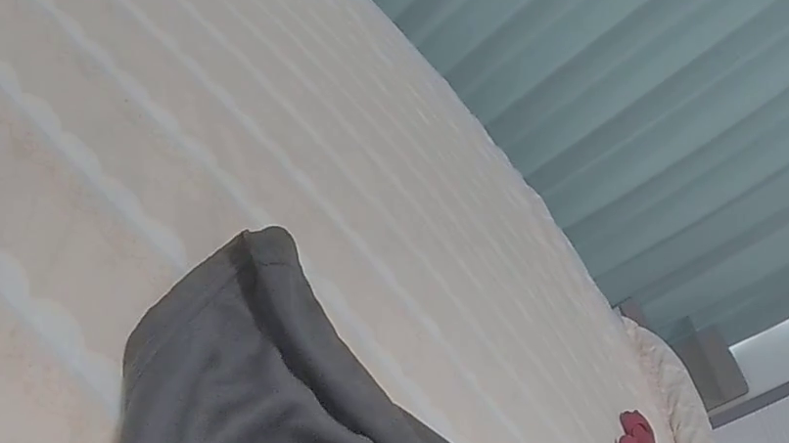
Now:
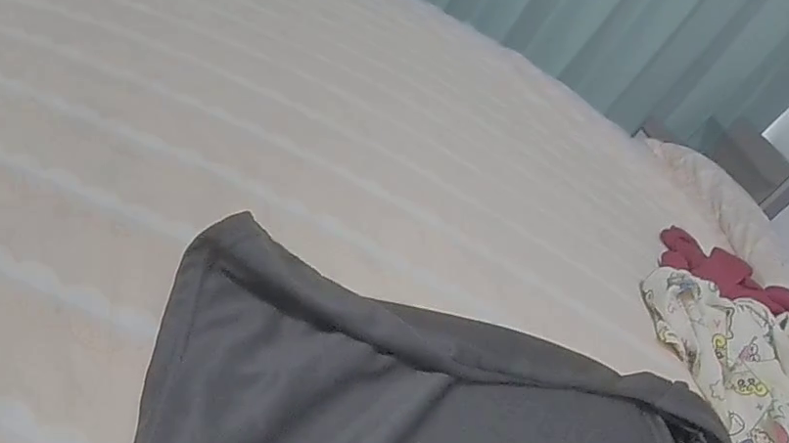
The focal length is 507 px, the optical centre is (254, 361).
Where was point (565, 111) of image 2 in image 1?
[565, 265]
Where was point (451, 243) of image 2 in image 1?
[446, 363]
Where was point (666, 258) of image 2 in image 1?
[623, 442]
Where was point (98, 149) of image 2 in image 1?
[98, 98]
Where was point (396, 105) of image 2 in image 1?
[426, 195]
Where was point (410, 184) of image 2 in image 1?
[421, 282]
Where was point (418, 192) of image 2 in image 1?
[427, 293]
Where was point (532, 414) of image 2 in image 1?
out of view
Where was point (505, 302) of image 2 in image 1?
out of view
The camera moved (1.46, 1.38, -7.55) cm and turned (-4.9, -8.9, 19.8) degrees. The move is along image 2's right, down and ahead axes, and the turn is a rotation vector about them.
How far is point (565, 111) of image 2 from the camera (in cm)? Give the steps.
Match in image 1: (565, 265)
Lens distortion: too large to triangulate
Depth by eye: about 87.4 cm
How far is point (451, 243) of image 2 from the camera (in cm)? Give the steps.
Match in image 1: (446, 363)
Lens distortion: too large to triangulate
Depth by eye: about 40.9 cm
